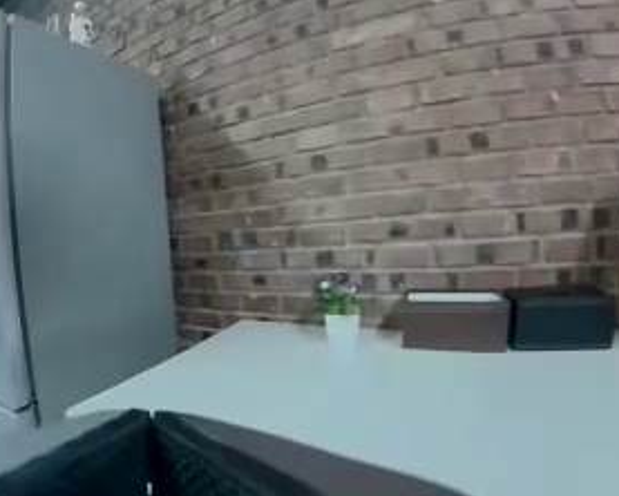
Query: Could you estimate how much farther the point at (445, 74) is from the camera than the point at (12, 452)?
Result: 712 mm
Query: Do you think the point at (112, 334) or the point at (177, 374) is closer to the camera?
Result: The point at (177, 374)
Query: Need depth of the point at (242, 360) from the camera.
Result: 645 mm
